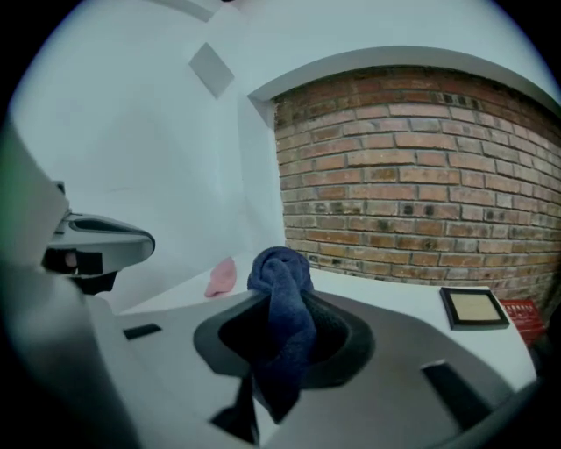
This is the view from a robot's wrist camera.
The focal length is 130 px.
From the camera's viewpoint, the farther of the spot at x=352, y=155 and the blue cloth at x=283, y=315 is the spot at x=352, y=155.
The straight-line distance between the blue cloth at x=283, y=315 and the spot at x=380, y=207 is 48.7 cm.
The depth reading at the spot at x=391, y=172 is 35.8 cm.
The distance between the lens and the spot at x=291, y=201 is 58.8 cm.
